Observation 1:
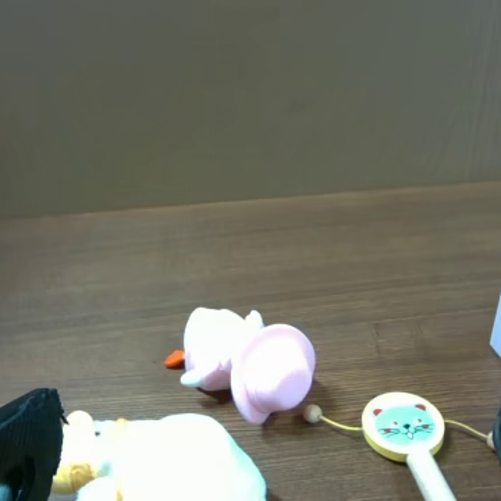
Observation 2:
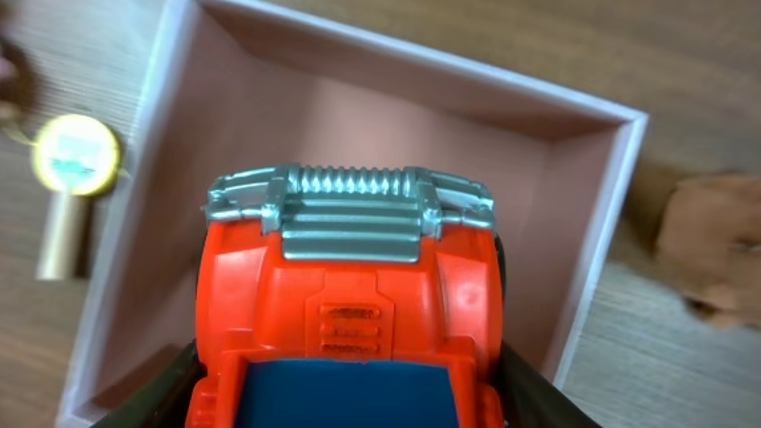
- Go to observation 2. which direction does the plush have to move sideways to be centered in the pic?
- left
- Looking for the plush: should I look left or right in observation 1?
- left
